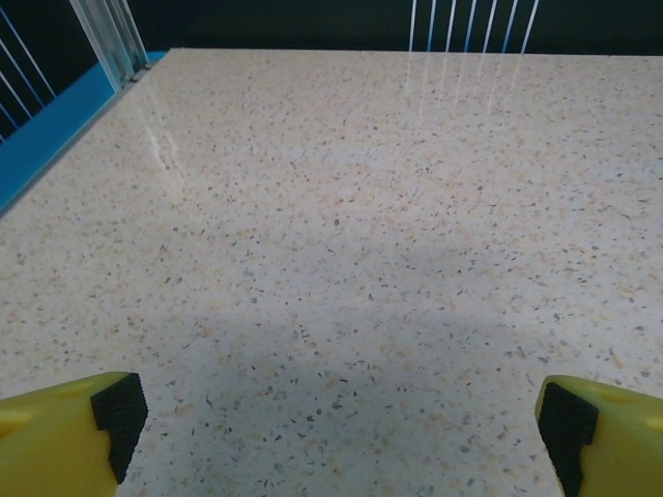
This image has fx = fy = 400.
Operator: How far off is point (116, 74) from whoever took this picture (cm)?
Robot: Its depth is about 44.4 centimetres.
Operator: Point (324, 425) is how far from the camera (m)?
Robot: The camera is 0.166 metres from point (324, 425).
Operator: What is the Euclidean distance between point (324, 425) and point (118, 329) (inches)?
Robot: approx 4.5 inches
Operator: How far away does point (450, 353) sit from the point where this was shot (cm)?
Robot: Roughly 18.4 centimetres.
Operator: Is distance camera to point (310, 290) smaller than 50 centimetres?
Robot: yep
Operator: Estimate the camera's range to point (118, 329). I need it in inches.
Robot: It's roughly 8.0 inches from the lens.
